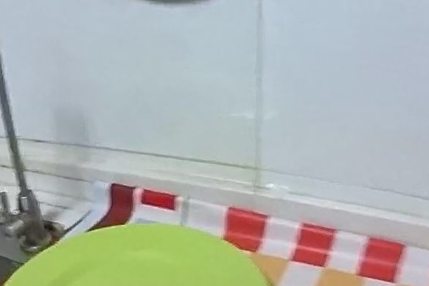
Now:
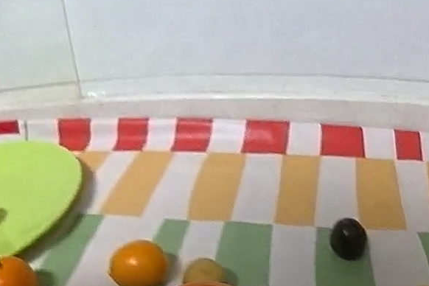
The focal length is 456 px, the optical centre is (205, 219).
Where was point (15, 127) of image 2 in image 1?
[171, 203]
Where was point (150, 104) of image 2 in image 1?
[338, 214]
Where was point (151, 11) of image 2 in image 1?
[363, 111]
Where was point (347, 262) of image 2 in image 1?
out of view
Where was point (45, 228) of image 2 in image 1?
out of view
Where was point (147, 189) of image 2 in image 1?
out of view
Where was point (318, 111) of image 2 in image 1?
out of view
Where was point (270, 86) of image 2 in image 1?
out of view
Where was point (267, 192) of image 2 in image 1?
out of view
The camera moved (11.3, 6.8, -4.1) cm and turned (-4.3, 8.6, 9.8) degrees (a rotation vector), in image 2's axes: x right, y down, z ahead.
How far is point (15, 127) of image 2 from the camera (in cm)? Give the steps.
Same point in image 1: (171, 203)
Lens distortion: too large to triangulate
Depth by eye ~ 49.2 cm
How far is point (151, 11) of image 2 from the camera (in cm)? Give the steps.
Same point in image 1: (363, 111)
Lens distortion: too large to triangulate
Depth by eye ~ 41.2 cm
